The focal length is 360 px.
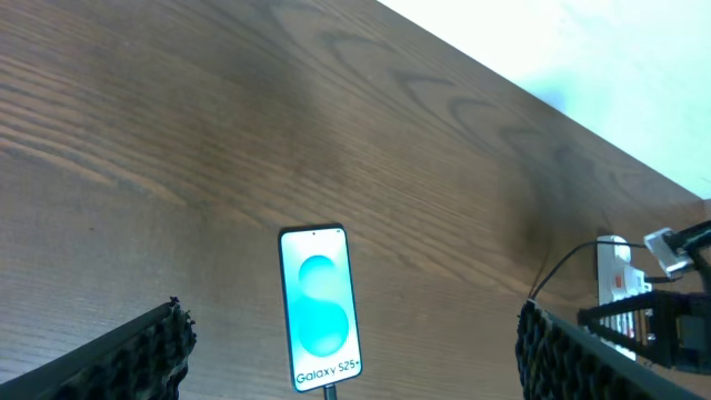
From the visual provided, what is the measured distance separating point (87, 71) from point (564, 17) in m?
0.56

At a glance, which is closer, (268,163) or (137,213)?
(137,213)

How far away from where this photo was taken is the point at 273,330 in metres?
0.35

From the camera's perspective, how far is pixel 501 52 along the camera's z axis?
21.77 inches

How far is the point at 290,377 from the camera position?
35.0 centimetres

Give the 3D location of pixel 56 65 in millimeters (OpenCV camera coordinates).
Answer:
(-264, -118, 312)

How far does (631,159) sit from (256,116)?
0.78 meters

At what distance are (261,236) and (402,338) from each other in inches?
7.85

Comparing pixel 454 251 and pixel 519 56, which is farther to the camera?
pixel 519 56

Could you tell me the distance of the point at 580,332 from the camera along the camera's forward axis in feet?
0.27

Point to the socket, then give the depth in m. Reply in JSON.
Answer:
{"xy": [612, 267], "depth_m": 0.589}

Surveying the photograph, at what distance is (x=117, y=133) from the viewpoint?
32.3 centimetres

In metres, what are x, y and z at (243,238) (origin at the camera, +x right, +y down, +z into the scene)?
(-0.113, 0.037, 0.356)

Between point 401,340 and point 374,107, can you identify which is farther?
point 374,107

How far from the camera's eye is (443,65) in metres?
0.54

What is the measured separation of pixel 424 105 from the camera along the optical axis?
50.5 centimetres

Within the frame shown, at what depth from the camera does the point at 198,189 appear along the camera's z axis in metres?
0.35

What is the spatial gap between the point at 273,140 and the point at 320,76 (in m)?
0.11
